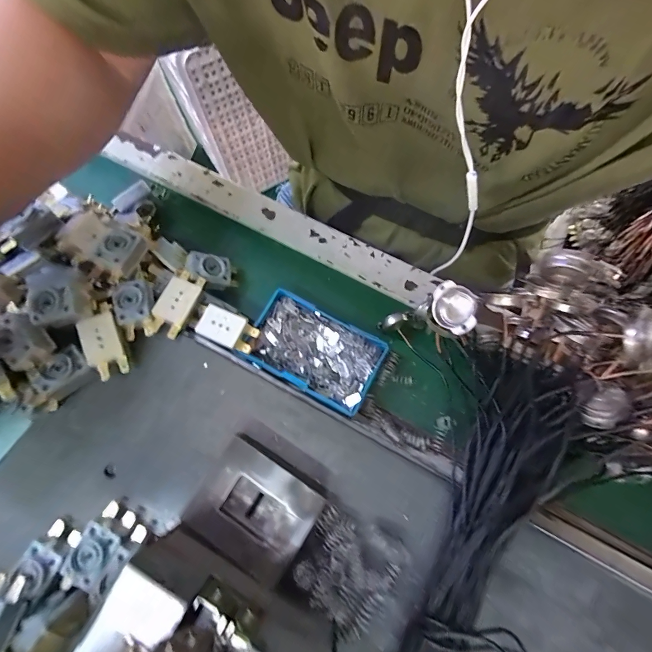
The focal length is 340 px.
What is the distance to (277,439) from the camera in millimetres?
266

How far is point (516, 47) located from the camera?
0.554 feet

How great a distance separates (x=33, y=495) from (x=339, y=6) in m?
0.391

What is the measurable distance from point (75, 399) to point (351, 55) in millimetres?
325

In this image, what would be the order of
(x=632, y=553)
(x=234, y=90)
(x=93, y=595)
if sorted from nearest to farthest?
(x=93, y=595) < (x=632, y=553) < (x=234, y=90)

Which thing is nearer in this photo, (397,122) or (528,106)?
(528,106)

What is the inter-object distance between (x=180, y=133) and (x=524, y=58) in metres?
1.212

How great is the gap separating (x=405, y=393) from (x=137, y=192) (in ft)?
1.076

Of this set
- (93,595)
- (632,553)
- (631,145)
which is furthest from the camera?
(632,553)

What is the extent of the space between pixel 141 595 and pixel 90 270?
237 millimetres

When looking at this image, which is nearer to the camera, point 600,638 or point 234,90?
point 600,638

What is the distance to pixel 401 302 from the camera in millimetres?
330

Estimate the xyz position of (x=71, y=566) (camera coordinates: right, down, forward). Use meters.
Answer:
(-0.174, 0.164, 0.231)

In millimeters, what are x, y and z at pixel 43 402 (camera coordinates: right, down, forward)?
(-222, 61, 266)

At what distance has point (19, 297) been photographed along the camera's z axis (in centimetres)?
27.3

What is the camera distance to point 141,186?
338 millimetres

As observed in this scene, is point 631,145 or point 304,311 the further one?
point 304,311

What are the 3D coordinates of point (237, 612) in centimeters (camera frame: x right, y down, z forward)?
(-4.8, 15.7, 18.5)

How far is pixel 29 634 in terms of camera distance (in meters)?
0.215

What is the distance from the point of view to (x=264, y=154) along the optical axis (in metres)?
1.045

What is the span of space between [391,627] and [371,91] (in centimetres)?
37.2

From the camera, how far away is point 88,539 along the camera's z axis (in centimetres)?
23.5

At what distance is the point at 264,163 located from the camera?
1074 millimetres
